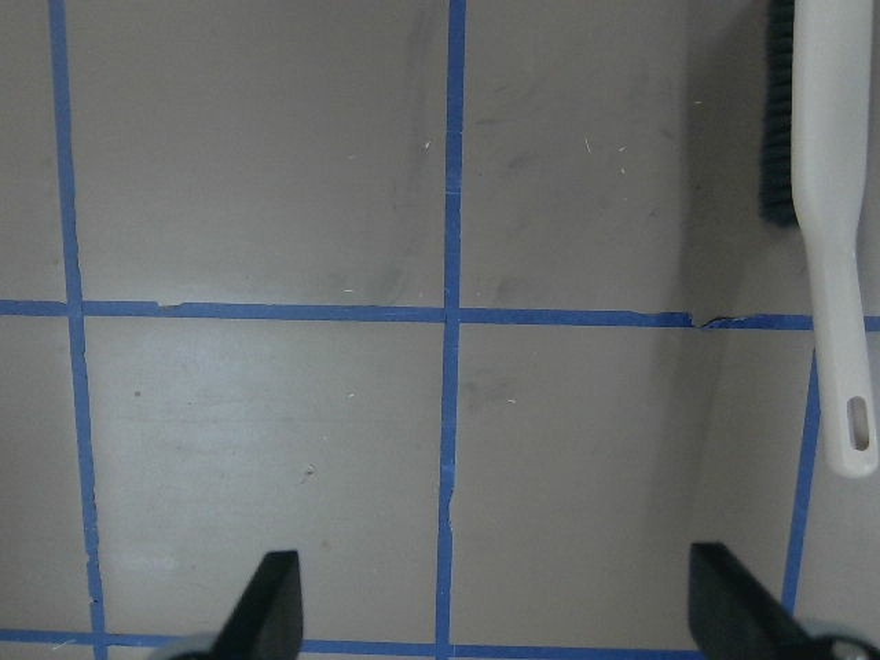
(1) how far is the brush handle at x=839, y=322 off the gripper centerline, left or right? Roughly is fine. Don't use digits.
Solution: right by twenty centimetres
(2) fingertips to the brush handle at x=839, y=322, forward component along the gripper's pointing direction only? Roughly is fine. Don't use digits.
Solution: eighteen centimetres
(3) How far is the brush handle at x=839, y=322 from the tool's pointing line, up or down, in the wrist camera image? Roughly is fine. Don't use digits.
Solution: up by four centimetres
